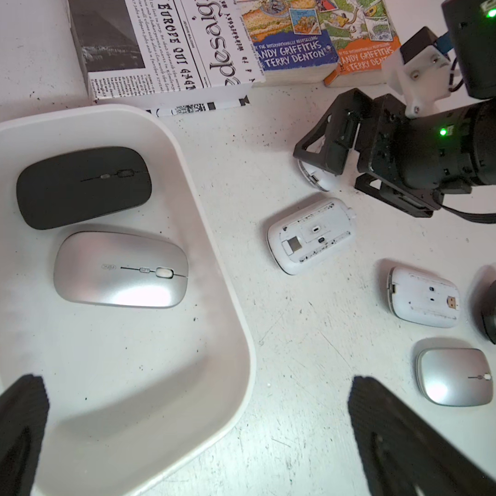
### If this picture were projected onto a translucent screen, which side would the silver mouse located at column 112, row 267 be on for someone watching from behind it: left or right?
Right

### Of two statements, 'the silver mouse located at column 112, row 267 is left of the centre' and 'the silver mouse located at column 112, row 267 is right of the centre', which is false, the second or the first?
The second

